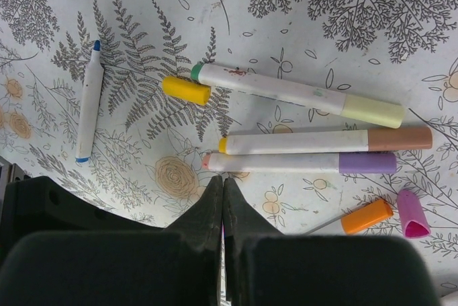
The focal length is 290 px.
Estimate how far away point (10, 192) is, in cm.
13.4
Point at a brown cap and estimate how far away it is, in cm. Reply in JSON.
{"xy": [411, 138], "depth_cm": 15.4}
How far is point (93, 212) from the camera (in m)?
0.162
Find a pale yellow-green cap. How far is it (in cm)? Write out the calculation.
Location: (368, 110)
Edges: (344, 104), (403, 118)
Apparent size = √((403 - 344)² + (118 - 104)²) = 61 px
Actual size ≈ 3.1 cm
Distance from the camera = focal length × actual size / apparent size = 290 × 3.1 / 61 = 14.7 cm
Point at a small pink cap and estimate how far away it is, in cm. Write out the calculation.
Location: (416, 226)
Edges: (399, 217), (422, 210)
Apparent size = √((422 - 399)² + (217 - 210)²) = 24 px
Actual size ≈ 1.3 cm
Distance from the camera = focal length × actual size / apparent size = 290 × 1.3 / 24 = 15.7 cm
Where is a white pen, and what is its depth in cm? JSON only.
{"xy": [95, 70], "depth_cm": 21.2}
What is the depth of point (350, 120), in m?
0.169
